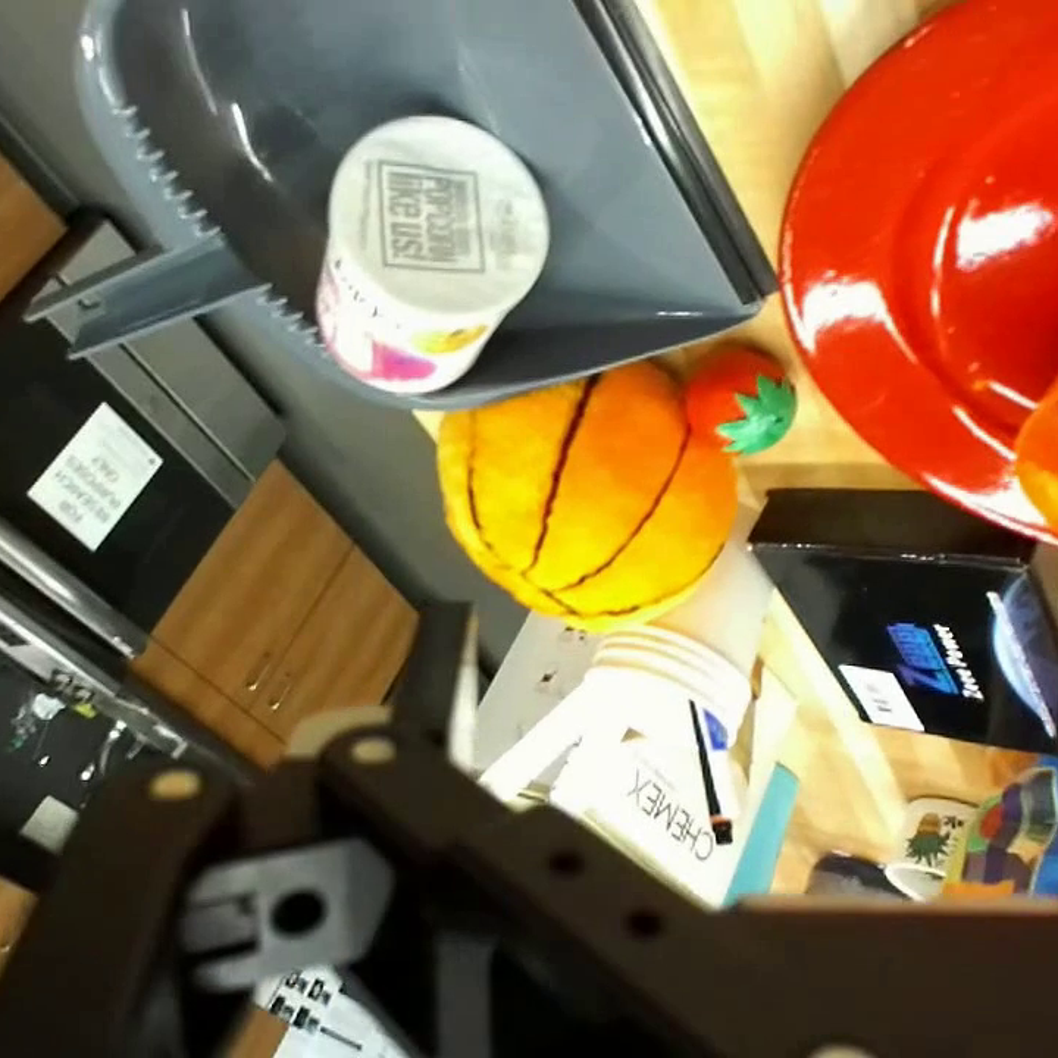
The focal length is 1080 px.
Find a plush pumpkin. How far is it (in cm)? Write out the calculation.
Position in the image: (588, 501)
Endpoints: (457, 541), (729, 467)
Size in pixels = sqrt((729 - 457)^2 + (541 - 467)^2) = 282 px
Actual size ≈ 12.4 cm
Distance = focal length * actual size / size in pixels = 1080 * 12.4 / 282 = 47.5 cm
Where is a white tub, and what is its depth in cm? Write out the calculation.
Position in the image: (441, 221)
Endpoints: (414, 395), (453, 118)
Size in pixels = sqrt((453 - 414)^2 + (395 - 118)^2) = 280 px
Actual size ≈ 10.4 cm
Distance = focal length * actual size / size in pixels = 1080 * 10.4 / 280 = 40.1 cm
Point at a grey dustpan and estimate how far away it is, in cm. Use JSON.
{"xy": [603, 163], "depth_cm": 39.7}
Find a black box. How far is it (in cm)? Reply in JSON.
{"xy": [911, 617], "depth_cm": 51.2}
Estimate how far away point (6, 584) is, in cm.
208.0
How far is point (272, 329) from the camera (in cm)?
44.0
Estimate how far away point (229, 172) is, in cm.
43.5
